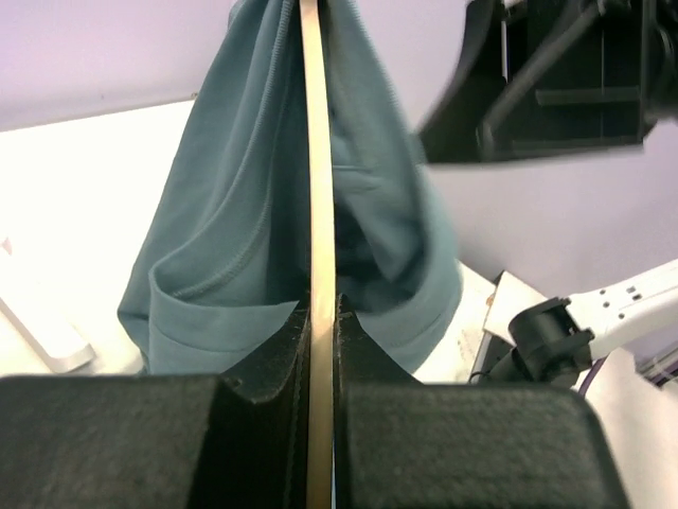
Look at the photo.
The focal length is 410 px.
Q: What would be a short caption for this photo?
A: Robot grippers handling fabric
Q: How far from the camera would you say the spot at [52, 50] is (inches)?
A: Around 23.3 in.
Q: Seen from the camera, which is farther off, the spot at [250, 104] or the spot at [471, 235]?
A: I'd go with the spot at [471, 235].
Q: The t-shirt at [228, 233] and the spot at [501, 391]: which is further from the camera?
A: The t-shirt at [228, 233] is further away.
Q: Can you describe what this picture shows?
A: A wrist camera looks past dark gripper fingers and a pale strip down the middle at a blue-grey cloth hanging over a white surface, with a second black gripper and part of a white robot arm on the right.
